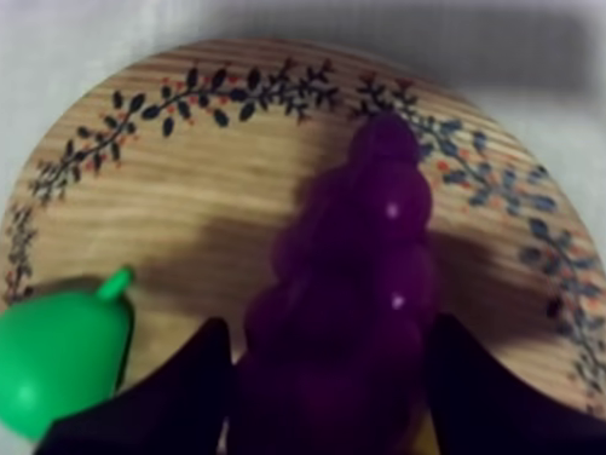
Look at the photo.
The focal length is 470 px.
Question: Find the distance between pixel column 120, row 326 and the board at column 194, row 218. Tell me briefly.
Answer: 5.8 cm or so.

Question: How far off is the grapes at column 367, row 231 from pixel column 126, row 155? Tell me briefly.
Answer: Roughly 11.2 cm.

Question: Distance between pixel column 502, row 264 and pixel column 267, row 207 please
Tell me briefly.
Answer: I'd say 8.6 cm.

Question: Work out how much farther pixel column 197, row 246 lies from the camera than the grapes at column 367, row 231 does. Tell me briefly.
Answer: Pixel column 197, row 246 is 6.7 cm farther back.

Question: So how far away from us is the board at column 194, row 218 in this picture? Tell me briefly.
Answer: 18.1 cm.

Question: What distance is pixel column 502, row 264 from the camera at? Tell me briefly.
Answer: About 15.2 cm from the camera.

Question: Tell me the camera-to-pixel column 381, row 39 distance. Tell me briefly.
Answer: Approximately 15.6 cm.

